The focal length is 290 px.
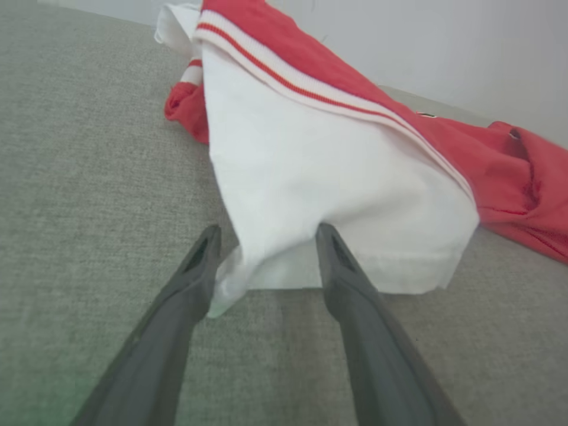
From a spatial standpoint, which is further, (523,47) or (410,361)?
(523,47)

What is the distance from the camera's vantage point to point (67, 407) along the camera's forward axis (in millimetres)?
70

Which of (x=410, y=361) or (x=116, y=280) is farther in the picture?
(x=116, y=280)

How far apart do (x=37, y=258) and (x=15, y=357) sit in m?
0.03

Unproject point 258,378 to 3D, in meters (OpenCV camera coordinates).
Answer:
(-0.008, 0.055, 0.091)

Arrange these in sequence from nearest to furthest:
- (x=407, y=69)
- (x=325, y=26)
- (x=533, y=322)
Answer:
(x=533, y=322)
(x=325, y=26)
(x=407, y=69)

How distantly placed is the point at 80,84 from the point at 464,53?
642 mm

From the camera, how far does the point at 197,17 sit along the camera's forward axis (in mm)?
130

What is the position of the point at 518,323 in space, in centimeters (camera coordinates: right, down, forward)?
(12.0, 5.7, 14.8)

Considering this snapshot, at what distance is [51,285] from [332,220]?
0.10 m

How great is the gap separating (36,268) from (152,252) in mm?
37

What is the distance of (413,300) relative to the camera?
0.13 m

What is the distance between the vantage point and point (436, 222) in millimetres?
134

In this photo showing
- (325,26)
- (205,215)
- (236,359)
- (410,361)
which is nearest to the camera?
(410,361)

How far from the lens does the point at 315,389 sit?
95 mm

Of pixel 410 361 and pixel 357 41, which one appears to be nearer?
pixel 410 361

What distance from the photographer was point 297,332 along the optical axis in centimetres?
10.5

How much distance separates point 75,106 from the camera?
5.57 inches

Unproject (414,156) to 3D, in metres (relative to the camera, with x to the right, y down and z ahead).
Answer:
(0.062, -0.026, 0.140)

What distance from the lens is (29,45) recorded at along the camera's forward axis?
17.0 centimetres

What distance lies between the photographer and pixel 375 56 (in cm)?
52.8

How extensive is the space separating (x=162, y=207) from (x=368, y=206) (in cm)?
8.5

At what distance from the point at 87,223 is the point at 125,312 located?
39mm
